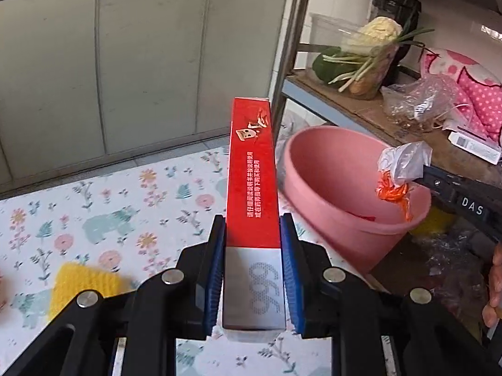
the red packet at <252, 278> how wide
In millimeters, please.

Approximately 23 mm.

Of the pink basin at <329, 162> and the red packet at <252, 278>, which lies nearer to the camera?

The red packet.

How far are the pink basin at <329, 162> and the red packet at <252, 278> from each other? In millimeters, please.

Approximately 405 mm.

